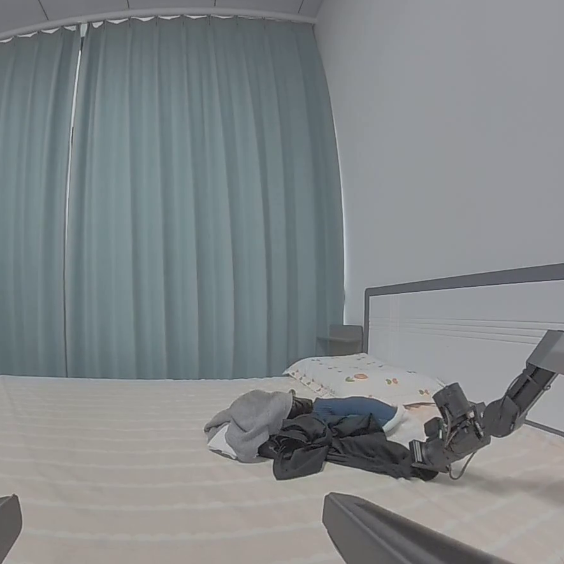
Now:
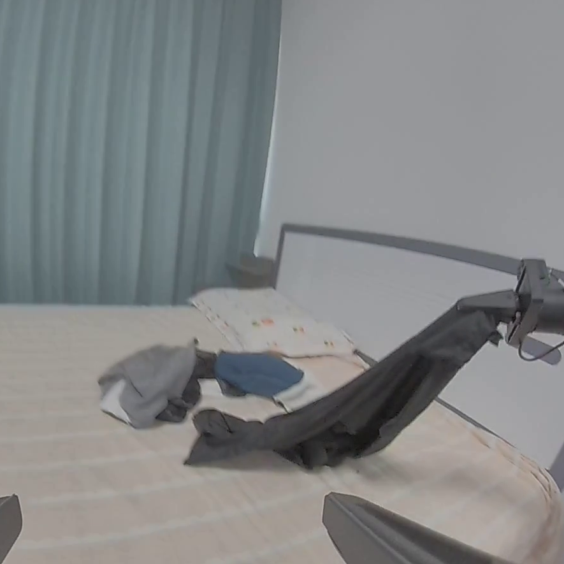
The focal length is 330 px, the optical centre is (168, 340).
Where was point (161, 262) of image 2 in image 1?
[255, 338]
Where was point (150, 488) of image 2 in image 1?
[256, 502]
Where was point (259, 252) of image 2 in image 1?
[347, 321]
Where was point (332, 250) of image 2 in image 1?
[415, 303]
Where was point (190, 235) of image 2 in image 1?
[280, 311]
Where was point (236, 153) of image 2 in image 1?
[314, 230]
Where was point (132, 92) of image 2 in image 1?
[215, 188]
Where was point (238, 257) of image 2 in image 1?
[328, 329]
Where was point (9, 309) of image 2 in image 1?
[118, 381]
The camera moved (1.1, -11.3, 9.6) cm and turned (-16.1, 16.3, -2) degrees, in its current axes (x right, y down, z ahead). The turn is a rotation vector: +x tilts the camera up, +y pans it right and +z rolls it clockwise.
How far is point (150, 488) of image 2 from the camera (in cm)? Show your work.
In image 1: (256, 502)
Lens distortion: too large to triangulate
Depth by eye ≈ 48.9 cm
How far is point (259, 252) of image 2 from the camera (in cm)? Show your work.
In image 1: (347, 321)
Lens distortion: too large to triangulate
Depth by eye ≈ 188.4 cm
